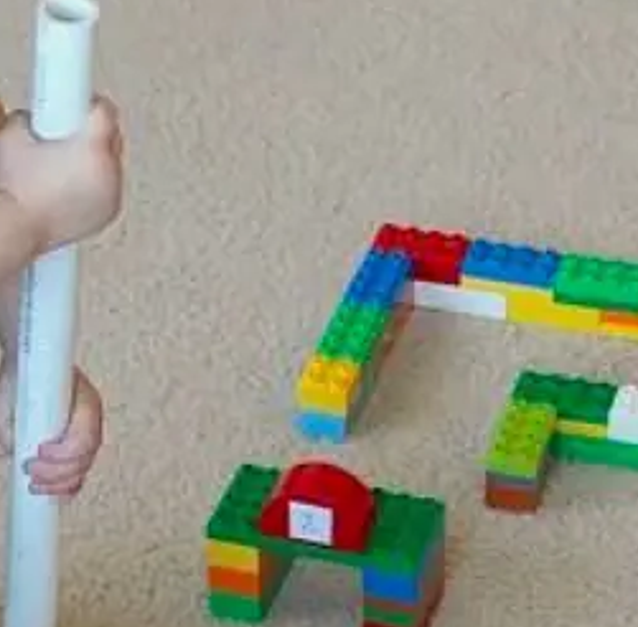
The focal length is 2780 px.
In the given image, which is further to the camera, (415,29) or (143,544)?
(415,29)

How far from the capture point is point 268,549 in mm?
1450

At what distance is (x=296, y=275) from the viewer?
1.71 metres

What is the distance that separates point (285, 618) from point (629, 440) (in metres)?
0.22

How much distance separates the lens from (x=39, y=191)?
1.08 metres

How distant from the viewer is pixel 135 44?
6.26 ft

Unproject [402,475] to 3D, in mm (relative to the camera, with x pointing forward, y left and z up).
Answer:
(1578, -48, -92)

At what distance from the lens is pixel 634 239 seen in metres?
1.75

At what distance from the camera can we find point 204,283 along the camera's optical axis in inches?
67.0

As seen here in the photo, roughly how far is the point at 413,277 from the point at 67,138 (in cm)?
61

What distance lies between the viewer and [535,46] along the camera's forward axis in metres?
1.92

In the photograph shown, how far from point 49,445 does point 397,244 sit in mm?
531

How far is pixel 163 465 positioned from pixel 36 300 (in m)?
0.43

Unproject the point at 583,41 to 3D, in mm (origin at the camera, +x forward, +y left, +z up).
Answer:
(1928, -184, 189)

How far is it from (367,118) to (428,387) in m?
0.27

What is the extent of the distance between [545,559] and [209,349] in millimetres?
257

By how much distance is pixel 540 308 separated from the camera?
1.67 meters

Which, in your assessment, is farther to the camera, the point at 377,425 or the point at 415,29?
the point at 415,29

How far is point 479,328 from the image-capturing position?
1.68m

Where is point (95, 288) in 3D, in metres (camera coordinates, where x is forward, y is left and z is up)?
(1.69, 0.14, 0.02)

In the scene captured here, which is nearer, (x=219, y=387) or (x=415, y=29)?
(x=219, y=387)
